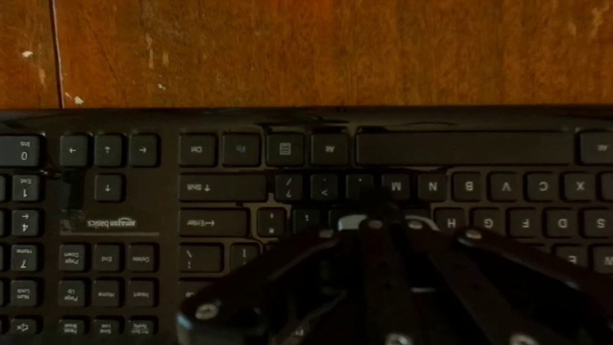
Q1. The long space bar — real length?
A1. Roughly 0.108 metres

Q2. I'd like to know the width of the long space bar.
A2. Roughly 0.017 metres

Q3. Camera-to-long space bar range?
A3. Roughly 0.184 metres

